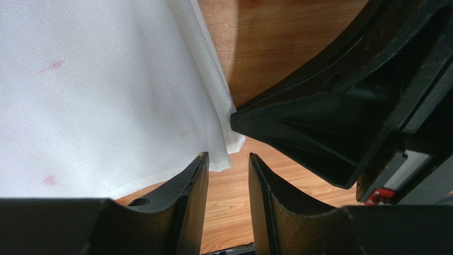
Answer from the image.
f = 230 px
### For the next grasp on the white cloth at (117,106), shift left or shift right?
Left, as far as I can tell.

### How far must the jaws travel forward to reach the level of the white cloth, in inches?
0.7 inches ahead.

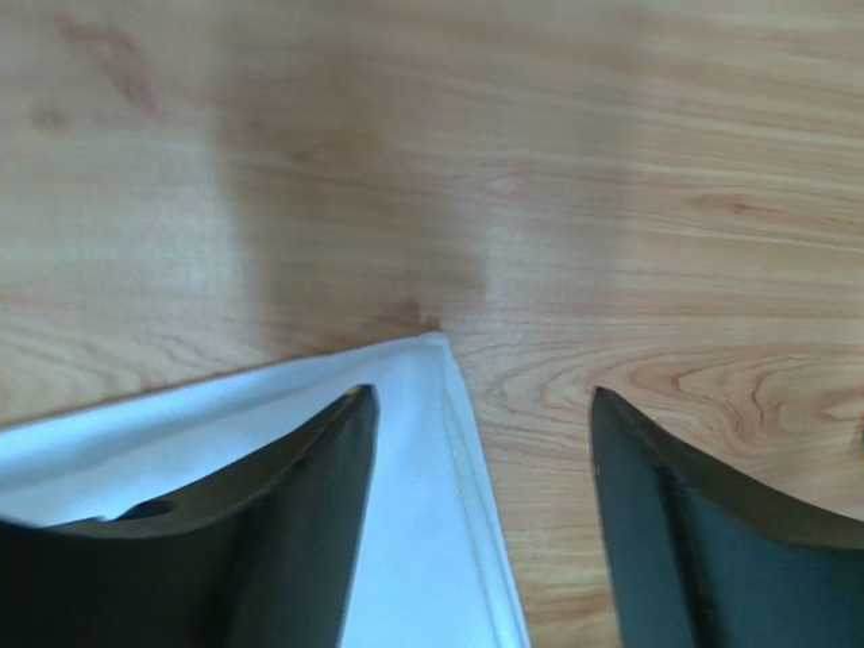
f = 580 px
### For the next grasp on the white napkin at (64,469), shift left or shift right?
Left, as far as I can tell.

